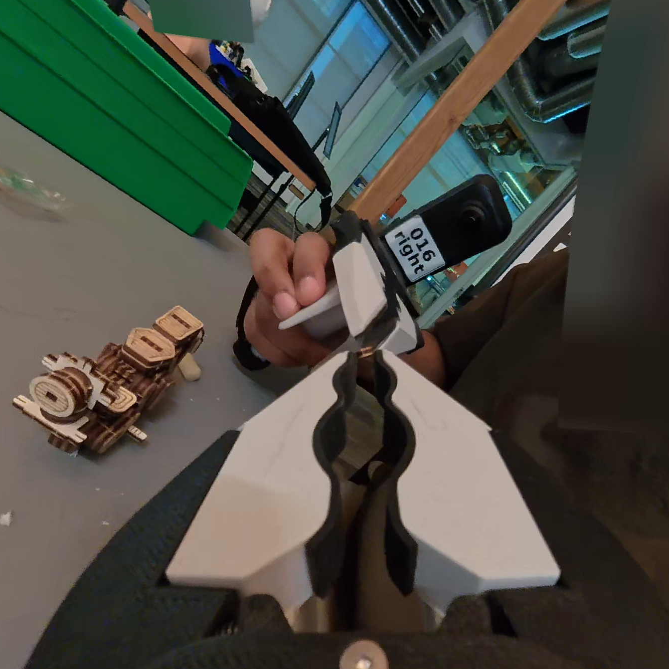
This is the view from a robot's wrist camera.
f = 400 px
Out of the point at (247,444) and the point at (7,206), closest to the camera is the point at (247,444).
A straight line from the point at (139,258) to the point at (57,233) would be 6cm long.
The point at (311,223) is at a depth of 495cm.
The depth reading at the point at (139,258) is 34cm.
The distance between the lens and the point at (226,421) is 24cm.
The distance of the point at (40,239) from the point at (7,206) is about 3cm.
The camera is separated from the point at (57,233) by 28cm.
